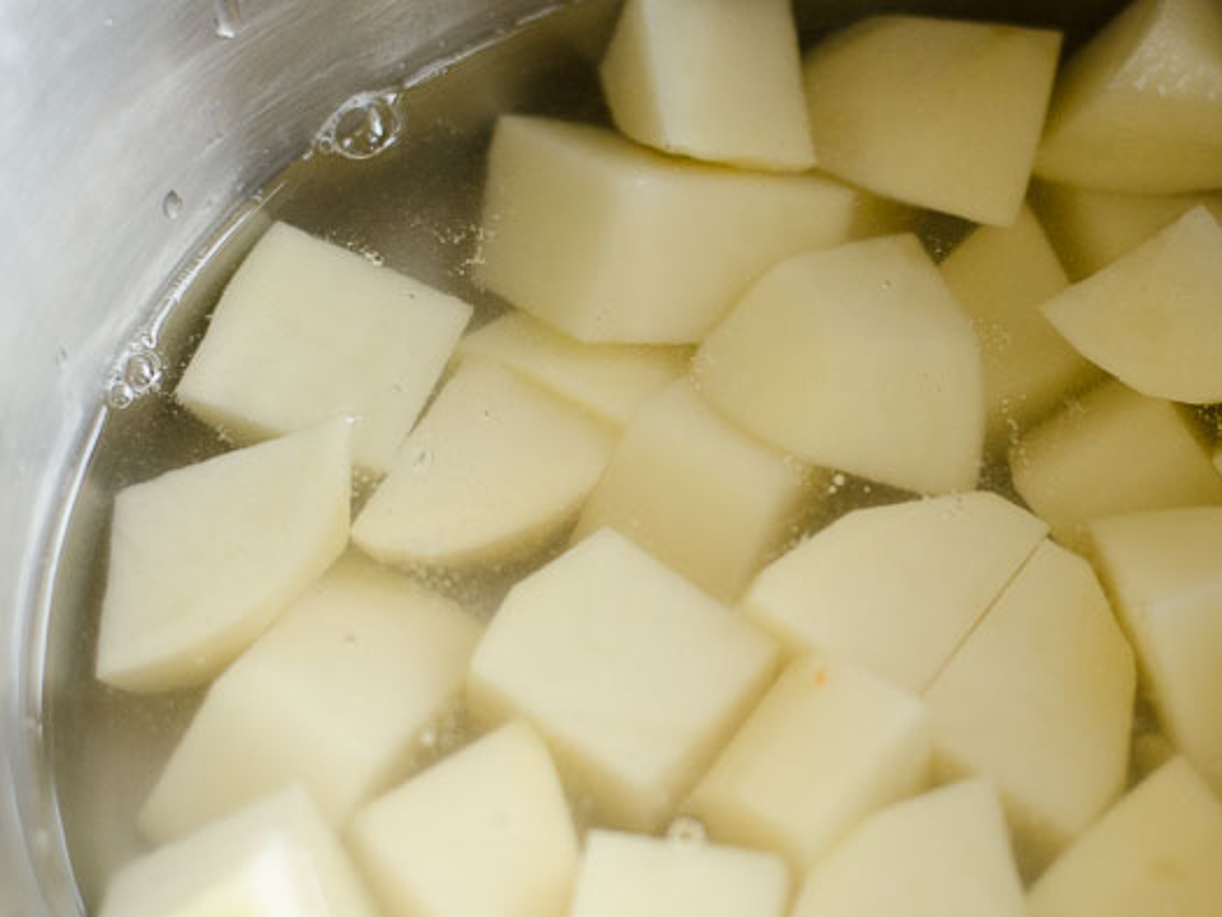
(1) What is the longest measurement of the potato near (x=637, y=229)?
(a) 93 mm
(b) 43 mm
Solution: b
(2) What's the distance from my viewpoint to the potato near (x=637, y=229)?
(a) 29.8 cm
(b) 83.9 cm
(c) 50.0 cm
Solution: a
